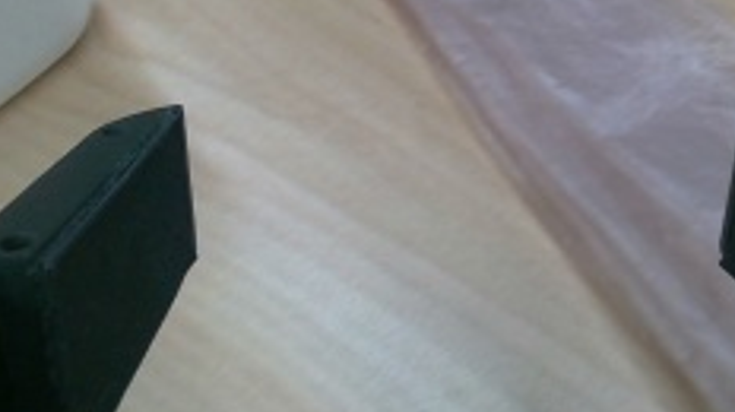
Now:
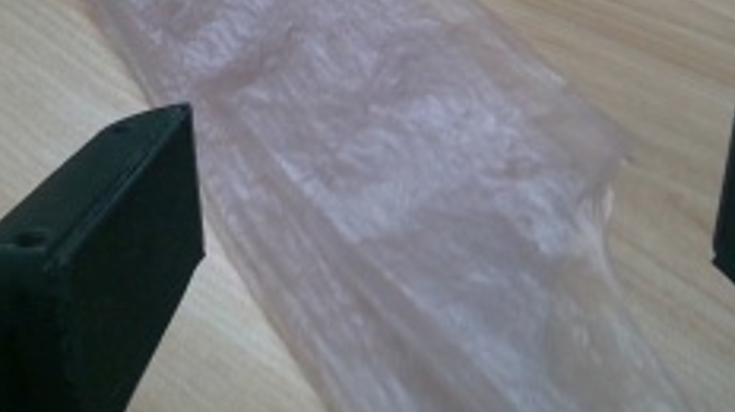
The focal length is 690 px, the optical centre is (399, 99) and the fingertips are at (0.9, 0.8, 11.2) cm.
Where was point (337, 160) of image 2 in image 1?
[579, 76]
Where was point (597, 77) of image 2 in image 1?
out of view
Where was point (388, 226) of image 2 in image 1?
[625, 130]
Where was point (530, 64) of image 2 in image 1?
[724, 26]
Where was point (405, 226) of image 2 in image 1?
[641, 129]
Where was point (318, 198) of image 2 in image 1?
[570, 100]
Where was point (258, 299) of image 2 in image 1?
[515, 180]
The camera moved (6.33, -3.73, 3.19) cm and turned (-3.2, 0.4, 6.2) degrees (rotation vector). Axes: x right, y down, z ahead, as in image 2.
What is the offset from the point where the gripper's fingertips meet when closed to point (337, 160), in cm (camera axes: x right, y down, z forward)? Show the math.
In image 1: (579, 76)
Lens distortion: small
Without the rotation = (579, 76) rotated by (3.2, -0.4, -6.2) degrees = (569, 18)
Disparity in x = 569 − 337 = 232 px
Pixels from centre = 569 − 399 = 170 px
Depth = (focal length × move right − pixels from centre × move ahead) / disparity = (690 × 6.33 − 170 × 3.19) / 232 = (4367.7 − 542.3) / 232 = 3825.4 / 232 = 16.5 cm
Right of the camera = (x − centre x) × depth / focal length = (337 − 399) × 16.5 / 690 = -1.5 cm
Down from the camera = (y − centre y) × depth / focal length = (160 − 99) × 16.5 / 690 = 1.5 cm
From the fingertips = (right, down, depth) − fingertips = (-1.5, 1.5, 16.5) − (0.9, 0.8, 11.2) = (-2.4, 0.7, 5.3) cm
Between the fingers? no
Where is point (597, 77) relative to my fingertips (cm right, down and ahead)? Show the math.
In image 1: out of view, so can't triangulate
Depth ≈ 18.4 cm
Right of the camera = (x − centre x) × depth / focal length = (597 − 399) × 18.4 / 690 = 5.3 cm
Down from the camera = (y − centre y) × depth / focal length = (77 − 99) × 18.4 / 690 = -0.6 cm
From the fingertips = (right, down, depth) − fingertips = (5.3, -0.6, 18.4) − (0.9, 0.8, 11.2) = (4.4, -1.4, 7.2) cm
Between the fingers? no
